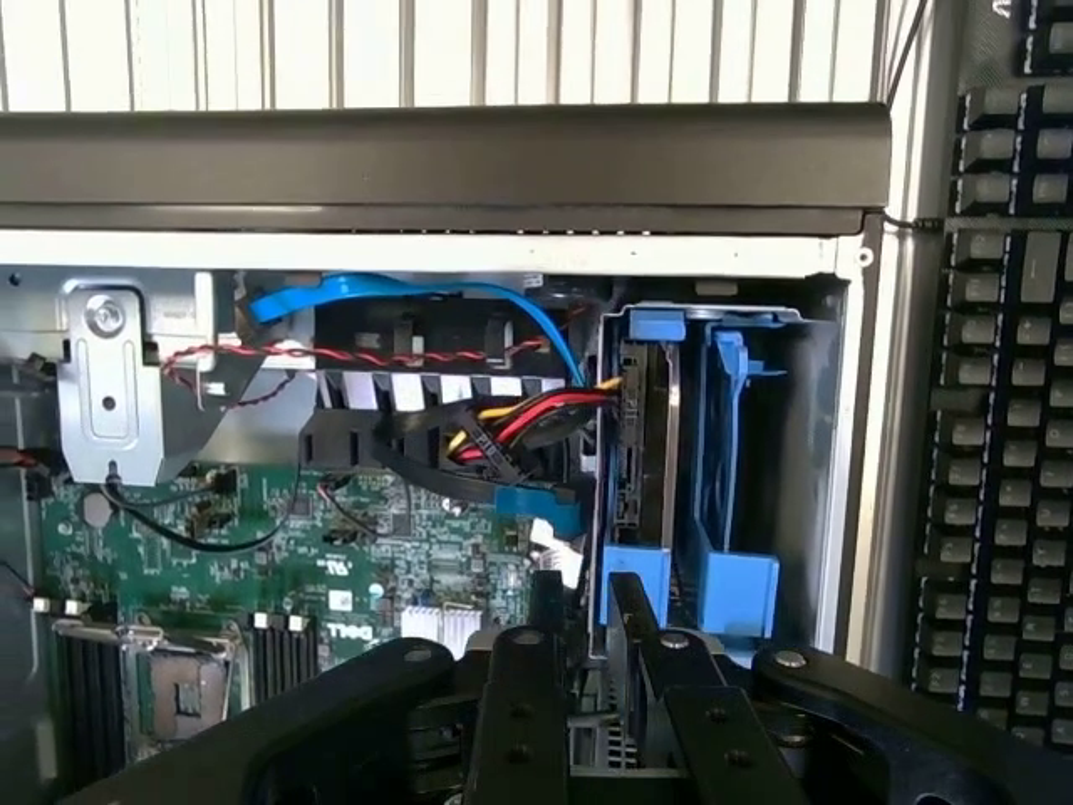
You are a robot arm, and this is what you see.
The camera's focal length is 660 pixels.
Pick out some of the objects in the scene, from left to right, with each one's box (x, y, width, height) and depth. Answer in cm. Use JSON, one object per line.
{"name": "green motherboard", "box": [39, 466, 492, 294], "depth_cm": 37.6}
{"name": "black ram slot", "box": [55, 637, 71, 155], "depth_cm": 39.7}
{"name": "black ram slot", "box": [253, 619, 66, 84], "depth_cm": 38.1}
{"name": "black keyboard", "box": [910, 84, 163, 669], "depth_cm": 31.9}

